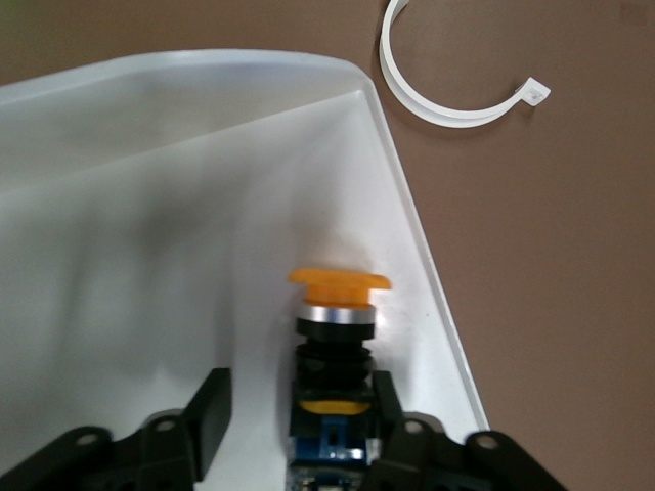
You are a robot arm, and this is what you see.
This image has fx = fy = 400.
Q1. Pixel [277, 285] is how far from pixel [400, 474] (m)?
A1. 0.091 meters

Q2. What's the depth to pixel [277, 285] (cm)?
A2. Somewhere near 16.4 centimeters.

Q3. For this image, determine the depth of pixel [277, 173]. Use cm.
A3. About 16.8 centimeters.

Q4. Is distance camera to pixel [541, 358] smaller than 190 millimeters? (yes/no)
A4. no

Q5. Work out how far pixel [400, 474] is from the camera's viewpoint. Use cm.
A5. The camera is 8.9 centimeters from pixel [400, 474].

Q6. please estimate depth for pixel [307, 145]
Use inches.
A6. Around 6.7 inches.

